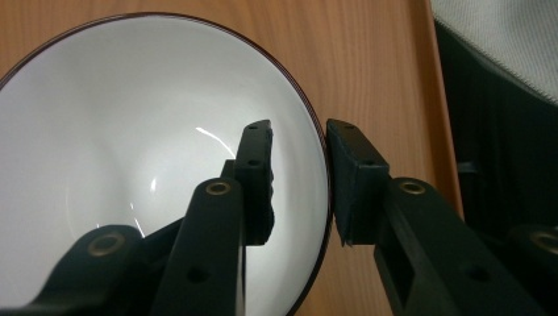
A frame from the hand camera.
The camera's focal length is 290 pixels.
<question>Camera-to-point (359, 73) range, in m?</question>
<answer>0.157 m.</answer>
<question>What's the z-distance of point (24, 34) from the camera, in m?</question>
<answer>0.157 m.</answer>
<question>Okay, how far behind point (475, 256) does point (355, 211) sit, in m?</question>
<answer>0.030 m.</answer>
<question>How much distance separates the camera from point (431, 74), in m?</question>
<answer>0.157 m.</answer>
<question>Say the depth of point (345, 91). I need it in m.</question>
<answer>0.156 m.</answer>
